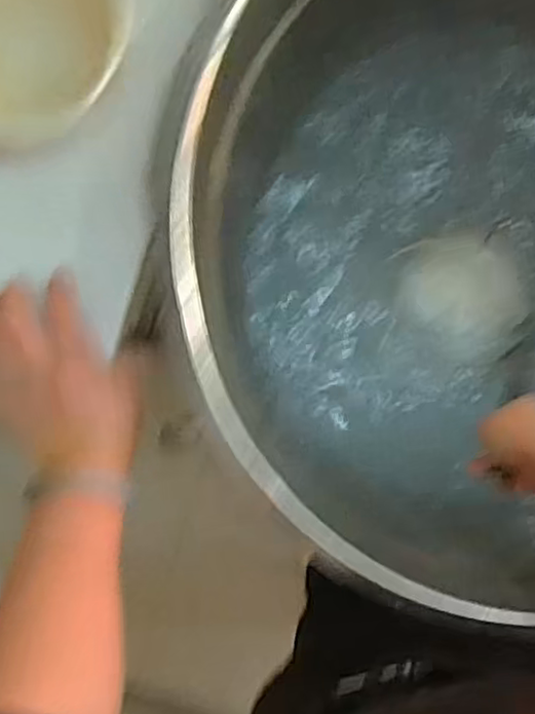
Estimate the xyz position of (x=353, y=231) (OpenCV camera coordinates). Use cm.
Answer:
(9.5, -13.3, 75.4)

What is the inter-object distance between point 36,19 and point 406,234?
410 millimetres

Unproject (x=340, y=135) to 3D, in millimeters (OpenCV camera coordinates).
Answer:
(78, -228, 741)

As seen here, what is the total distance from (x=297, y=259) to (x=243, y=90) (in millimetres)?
247

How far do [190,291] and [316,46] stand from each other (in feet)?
1.250

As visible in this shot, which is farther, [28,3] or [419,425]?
[419,425]

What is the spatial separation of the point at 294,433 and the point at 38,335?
31.1 centimetres

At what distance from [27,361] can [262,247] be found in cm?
32.0

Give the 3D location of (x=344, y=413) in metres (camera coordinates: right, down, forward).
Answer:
(0.084, 0.062, 0.733)

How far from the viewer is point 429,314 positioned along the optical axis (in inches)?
29.30

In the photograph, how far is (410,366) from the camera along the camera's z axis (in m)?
0.742

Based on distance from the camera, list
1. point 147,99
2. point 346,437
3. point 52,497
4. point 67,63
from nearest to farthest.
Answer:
point 52,497 → point 67,63 → point 147,99 → point 346,437

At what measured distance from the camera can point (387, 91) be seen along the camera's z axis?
73.5cm

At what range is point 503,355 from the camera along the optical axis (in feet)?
2.300

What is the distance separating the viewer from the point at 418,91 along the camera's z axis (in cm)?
73.4

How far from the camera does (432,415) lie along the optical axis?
2.381 feet

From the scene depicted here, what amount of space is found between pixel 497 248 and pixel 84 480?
505 millimetres

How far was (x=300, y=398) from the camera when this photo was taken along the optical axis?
28.81 inches

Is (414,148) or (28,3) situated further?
(414,148)

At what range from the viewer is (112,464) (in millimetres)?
460

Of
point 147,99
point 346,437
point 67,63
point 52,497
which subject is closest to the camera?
point 52,497

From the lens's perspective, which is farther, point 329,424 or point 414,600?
point 329,424

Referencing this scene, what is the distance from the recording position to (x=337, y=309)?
751mm
